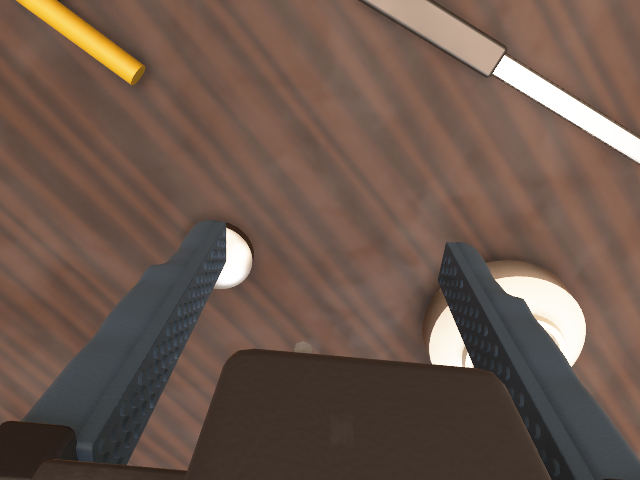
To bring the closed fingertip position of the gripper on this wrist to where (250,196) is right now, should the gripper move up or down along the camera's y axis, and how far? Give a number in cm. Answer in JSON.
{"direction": "up", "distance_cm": 2.6}

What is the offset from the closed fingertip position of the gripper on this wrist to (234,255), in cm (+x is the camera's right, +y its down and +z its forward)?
(-4.8, 0.3, 5.4)

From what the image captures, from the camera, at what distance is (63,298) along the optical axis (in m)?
0.25

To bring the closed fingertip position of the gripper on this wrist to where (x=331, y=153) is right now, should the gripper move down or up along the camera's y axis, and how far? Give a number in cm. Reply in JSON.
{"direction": "up", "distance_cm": 4.5}

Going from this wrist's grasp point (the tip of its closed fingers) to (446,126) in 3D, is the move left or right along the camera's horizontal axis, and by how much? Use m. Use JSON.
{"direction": "right", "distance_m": 0.052}

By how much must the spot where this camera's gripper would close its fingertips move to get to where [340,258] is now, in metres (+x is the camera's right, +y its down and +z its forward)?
(0.005, 0.005, 0.063)

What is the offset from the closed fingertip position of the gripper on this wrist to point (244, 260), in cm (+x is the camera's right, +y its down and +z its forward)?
(-4.3, 0.6, 5.6)

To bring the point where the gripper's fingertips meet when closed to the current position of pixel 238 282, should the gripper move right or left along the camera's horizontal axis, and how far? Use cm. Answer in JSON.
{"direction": "left", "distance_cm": 4.8}

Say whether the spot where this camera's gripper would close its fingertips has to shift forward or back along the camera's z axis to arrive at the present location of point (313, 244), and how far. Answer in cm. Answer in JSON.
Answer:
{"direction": "forward", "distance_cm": 6.0}

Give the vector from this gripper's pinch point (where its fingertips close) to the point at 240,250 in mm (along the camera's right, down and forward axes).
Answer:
(-45, 1, 54)

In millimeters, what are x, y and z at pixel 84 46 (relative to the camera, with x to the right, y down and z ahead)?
(-97, -80, 184)

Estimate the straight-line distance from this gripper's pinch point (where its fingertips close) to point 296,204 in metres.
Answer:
0.06

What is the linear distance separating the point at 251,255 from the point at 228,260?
0.038 ft

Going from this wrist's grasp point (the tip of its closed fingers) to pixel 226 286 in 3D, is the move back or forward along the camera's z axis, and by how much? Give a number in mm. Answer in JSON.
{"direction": "forward", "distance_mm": 64}

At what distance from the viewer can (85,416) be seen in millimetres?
78

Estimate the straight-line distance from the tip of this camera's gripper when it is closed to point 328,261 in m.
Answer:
0.07

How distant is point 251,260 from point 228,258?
12 mm

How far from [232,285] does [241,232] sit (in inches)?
1.14

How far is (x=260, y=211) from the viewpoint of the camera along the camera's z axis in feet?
0.73

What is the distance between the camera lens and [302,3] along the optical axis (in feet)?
0.60
